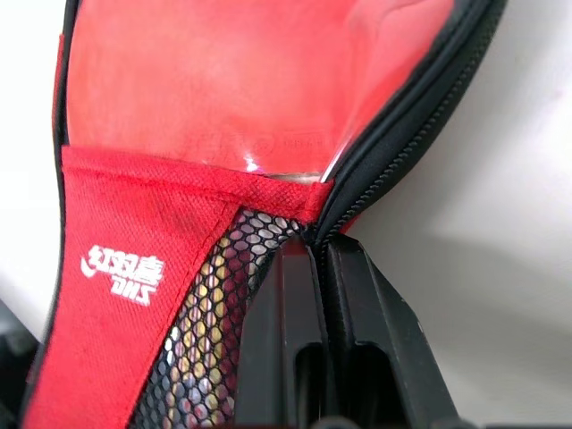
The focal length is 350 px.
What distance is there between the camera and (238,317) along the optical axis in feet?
0.309

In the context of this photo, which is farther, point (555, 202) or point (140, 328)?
point (140, 328)

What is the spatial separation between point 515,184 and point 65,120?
0.169 metres

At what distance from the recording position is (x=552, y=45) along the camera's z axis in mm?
80

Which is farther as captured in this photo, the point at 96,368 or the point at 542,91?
the point at 96,368

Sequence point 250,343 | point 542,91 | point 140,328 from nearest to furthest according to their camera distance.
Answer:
1. point 250,343
2. point 542,91
3. point 140,328

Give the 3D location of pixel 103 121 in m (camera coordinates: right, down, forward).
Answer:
(-0.063, -0.033, 0.124)

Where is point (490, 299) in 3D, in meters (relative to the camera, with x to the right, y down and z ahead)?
(0.054, 0.022, 0.092)

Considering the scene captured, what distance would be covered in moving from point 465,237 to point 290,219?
0.046m

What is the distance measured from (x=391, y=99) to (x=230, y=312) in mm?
67

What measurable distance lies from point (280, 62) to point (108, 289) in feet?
0.293

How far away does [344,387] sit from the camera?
0.062 metres

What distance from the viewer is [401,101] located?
77 mm

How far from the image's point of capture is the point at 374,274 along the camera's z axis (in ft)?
0.232

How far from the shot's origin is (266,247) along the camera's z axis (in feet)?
0.305

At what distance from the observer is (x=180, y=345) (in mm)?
99

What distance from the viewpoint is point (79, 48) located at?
0.456 ft

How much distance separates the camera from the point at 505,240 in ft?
0.292

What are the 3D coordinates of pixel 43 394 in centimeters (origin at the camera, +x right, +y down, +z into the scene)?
(-9.0, 6.8, 13.2)

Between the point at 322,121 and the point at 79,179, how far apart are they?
0.291 ft

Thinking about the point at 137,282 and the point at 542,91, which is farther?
the point at 137,282

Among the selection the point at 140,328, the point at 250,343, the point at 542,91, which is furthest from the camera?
the point at 140,328
